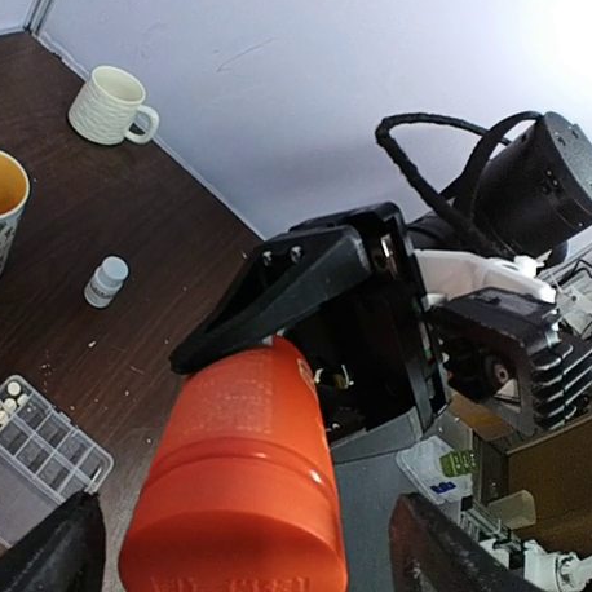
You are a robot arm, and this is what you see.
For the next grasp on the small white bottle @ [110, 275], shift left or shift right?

Left

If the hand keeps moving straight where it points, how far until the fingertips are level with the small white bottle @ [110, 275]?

340 mm

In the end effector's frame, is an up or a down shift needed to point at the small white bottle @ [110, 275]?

Down

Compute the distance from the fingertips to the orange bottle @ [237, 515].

24 mm

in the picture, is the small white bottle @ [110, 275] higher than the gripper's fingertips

Yes

